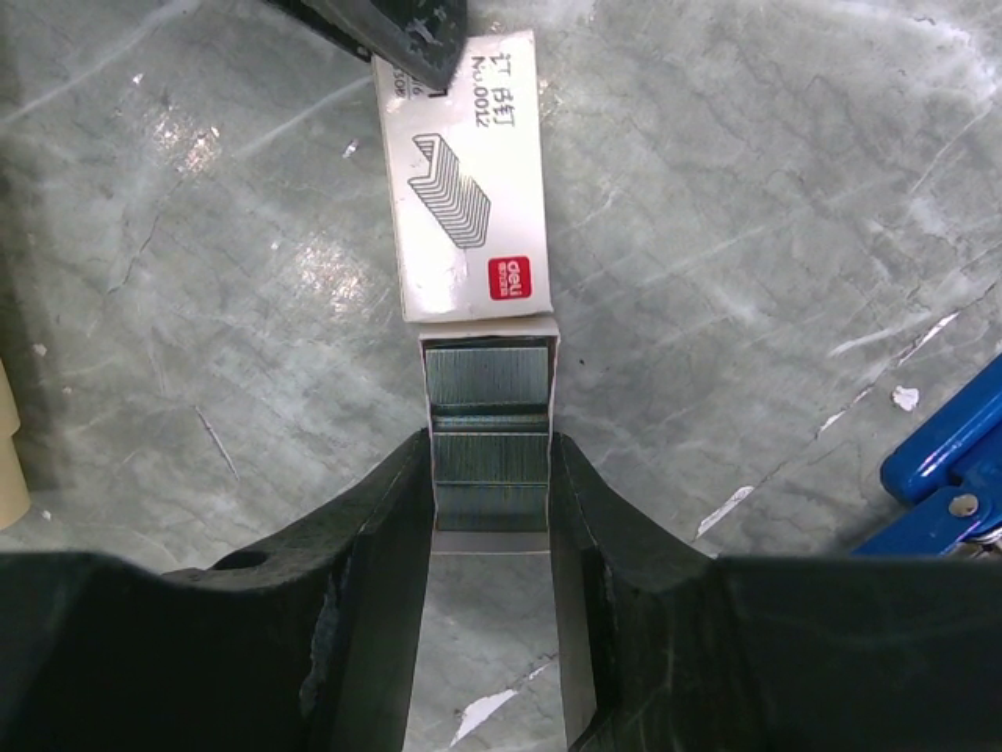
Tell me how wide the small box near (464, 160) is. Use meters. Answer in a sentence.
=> The small box near (464, 160) has a width of 0.030 m.
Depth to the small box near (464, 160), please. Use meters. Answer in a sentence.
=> Seen from the camera, the small box near (464, 160) lies at a depth of 0.119 m.
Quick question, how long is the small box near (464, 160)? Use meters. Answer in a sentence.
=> The maximum extent of the small box near (464, 160) is roughly 0.047 m.
